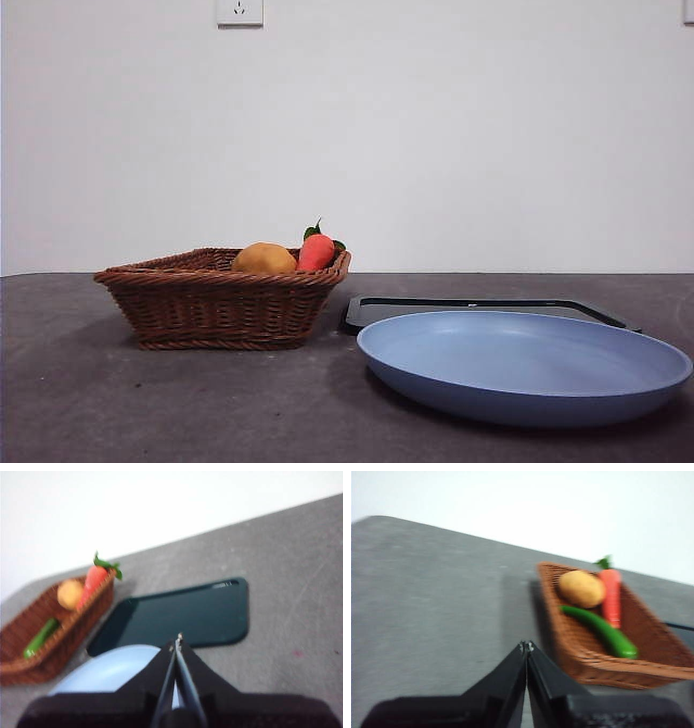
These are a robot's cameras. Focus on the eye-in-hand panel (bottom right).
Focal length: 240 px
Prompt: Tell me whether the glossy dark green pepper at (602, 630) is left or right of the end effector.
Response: right

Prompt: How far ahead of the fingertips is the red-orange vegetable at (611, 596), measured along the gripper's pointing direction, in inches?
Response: about 12.5 in

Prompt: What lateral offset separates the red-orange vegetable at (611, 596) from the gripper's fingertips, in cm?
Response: 15.9 cm to the right

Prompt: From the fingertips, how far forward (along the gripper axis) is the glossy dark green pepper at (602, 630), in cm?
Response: about 22.2 cm

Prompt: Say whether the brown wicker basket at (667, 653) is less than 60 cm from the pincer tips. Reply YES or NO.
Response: YES

